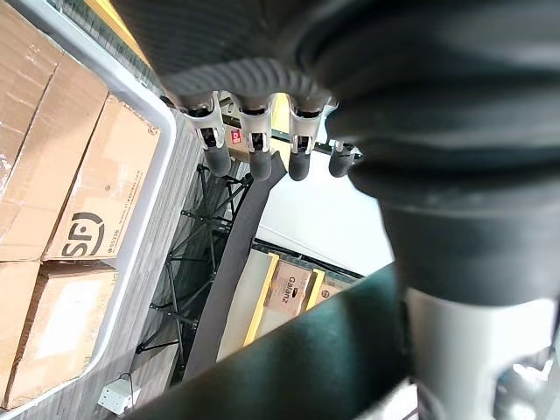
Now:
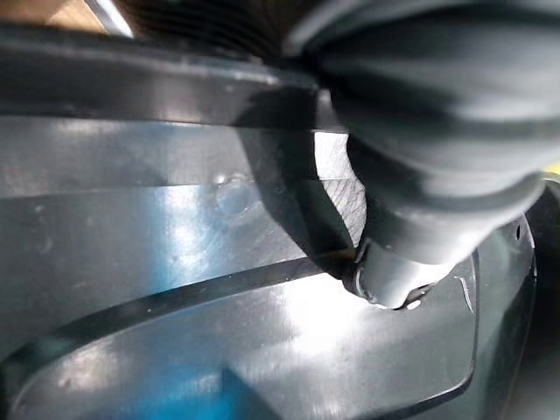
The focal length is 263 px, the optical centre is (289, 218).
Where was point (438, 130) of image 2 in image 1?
moved
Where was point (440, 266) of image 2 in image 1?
moved
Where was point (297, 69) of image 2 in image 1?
moved
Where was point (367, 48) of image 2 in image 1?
on the gripper
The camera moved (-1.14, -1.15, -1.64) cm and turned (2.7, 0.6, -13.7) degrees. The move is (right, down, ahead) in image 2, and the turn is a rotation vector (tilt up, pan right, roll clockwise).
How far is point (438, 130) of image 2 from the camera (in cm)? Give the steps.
In image 1: it moved, so can't triangulate
Estimated depth: about 5.3 cm
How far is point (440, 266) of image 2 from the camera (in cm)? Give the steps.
In image 1: it moved, so can't triangulate
Estimated depth: about 7.5 cm
